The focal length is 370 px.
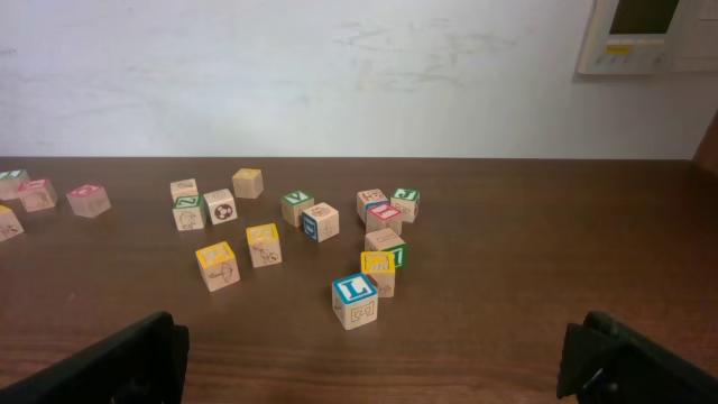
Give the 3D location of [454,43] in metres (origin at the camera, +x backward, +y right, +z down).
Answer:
(-0.545, 0.149, -0.237)

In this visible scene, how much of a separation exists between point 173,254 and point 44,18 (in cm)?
43.7

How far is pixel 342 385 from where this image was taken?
26.1cm

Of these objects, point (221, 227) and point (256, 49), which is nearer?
point (221, 227)

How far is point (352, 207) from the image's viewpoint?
48.5 centimetres

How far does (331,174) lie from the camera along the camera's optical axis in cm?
57.4

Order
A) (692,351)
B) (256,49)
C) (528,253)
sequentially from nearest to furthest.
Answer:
(692,351), (528,253), (256,49)

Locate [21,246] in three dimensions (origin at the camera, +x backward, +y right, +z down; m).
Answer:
(-0.406, -0.376, 0.051)

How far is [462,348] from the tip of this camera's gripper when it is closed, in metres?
0.228

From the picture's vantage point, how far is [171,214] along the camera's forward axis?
0.466 metres

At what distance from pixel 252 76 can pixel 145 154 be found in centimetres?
24.6

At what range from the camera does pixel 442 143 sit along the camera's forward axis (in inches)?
24.50

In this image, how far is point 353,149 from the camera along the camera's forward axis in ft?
2.064

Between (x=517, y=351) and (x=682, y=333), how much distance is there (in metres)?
0.146

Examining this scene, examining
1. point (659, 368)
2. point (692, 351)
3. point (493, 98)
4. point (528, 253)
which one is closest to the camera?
point (659, 368)

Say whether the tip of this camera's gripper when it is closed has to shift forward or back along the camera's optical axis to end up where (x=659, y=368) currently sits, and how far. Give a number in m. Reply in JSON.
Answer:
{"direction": "back", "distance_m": 0.032}

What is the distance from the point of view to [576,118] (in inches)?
23.69

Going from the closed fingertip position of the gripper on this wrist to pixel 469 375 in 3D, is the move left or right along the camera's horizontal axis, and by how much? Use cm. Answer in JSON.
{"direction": "right", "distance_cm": 8.5}

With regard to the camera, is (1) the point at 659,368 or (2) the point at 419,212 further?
(2) the point at 419,212

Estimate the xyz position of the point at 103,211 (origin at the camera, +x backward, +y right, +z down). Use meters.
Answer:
(-0.472, -0.330, 0.014)

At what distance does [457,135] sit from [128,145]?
0.566 meters

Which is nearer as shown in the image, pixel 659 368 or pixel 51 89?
pixel 659 368

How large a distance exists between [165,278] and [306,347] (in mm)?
170

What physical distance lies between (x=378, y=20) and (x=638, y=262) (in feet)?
1.472

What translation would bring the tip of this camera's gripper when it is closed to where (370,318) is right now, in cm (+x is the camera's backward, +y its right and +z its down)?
(-21.5, 1.3, 6.5)

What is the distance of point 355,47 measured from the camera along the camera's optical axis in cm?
54.8

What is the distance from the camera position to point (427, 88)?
0.577 m
